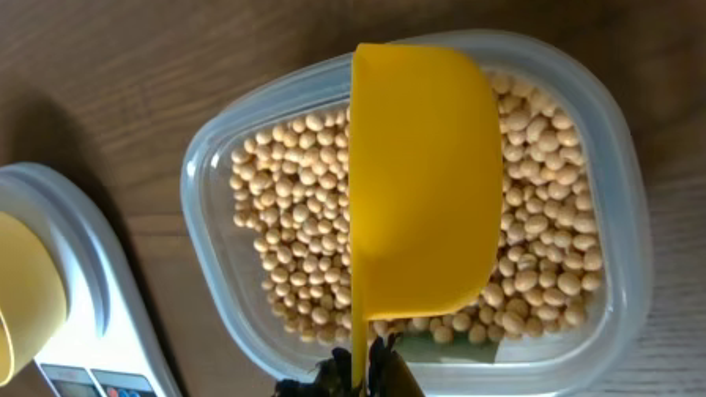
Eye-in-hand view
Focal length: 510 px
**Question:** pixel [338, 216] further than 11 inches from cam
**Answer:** No

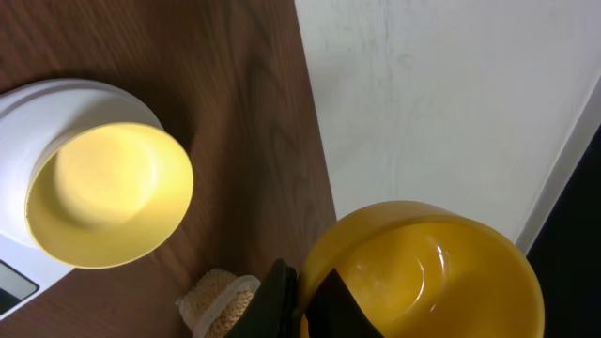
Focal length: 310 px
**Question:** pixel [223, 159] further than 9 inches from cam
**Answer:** Yes

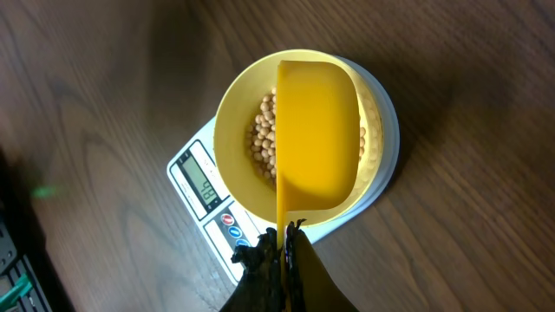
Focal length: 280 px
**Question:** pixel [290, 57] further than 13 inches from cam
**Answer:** No

